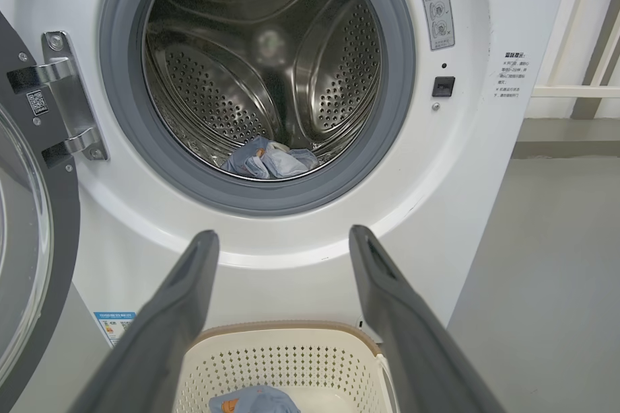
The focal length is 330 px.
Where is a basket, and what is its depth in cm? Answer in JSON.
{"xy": [316, 359], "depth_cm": 48.7}
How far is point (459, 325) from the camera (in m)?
0.604
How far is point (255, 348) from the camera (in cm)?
47.5
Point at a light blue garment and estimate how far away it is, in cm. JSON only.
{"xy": [265, 409], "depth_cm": 41.6}
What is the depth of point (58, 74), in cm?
30.5
